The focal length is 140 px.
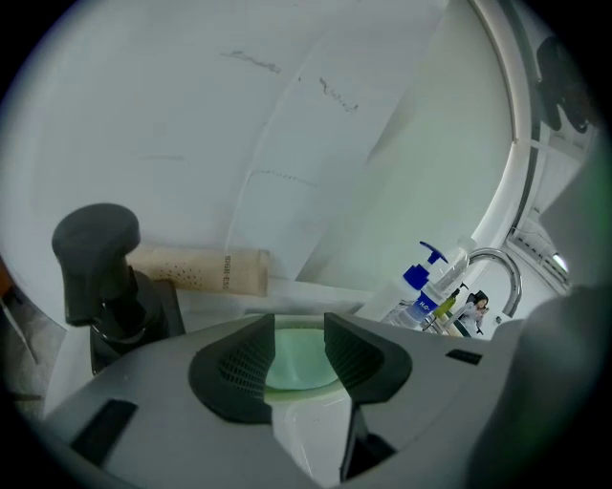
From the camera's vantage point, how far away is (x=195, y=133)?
0.076 m

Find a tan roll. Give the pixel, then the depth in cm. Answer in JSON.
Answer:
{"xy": [196, 269], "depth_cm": 10.8}

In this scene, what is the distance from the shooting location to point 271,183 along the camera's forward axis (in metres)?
0.115

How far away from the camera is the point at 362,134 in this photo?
10.8 centimetres

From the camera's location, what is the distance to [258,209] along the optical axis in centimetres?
12.4

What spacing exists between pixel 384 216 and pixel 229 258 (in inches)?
16.63

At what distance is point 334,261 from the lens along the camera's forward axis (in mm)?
453

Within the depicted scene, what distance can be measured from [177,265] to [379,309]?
0.230m

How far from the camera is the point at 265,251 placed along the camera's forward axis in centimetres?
14.8

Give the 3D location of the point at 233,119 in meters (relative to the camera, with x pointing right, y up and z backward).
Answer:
(-0.052, 0.093, -0.080)

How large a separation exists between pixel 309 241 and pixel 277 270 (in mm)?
52

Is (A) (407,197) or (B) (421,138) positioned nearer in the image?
(B) (421,138)

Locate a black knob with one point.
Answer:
(100, 271)

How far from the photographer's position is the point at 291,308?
169mm

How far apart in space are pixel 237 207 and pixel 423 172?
507 millimetres

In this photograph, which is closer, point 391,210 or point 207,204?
point 207,204

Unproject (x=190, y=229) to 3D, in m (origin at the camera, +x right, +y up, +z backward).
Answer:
(-0.106, 0.015, -0.113)

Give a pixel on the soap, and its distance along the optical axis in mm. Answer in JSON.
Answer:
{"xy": [300, 361], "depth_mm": 126}

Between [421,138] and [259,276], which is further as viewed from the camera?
[421,138]

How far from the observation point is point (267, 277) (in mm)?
142
